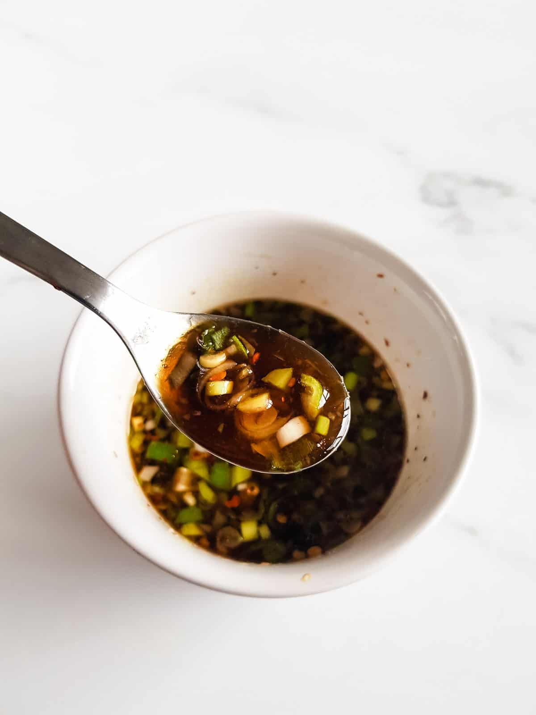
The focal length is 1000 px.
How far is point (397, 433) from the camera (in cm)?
28.8
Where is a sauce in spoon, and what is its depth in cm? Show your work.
Location: (254, 395)
Edges: (164, 359), (345, 432)
Apparent size = √((345 - 164)² + (432 - 359)²) = 195 px
Physical size ≈ 5.2 cm
Distance = focal length × physical size / apparent size = 1000 × 5.2 / 195 = 26.7 cm
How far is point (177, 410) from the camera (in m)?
0.27
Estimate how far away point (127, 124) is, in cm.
31.7
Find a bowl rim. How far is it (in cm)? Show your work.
Location: (348, 243)
Edges: (59, 412), (477, 386)
Apparent size = √((477 - 59)² + (412 - 386)²) = 419 px
Physical size ≈ 10.3 cm
Distance = focal length × physical size / apparent size = 1000 × 10.3 / 419 = 24.6 cm
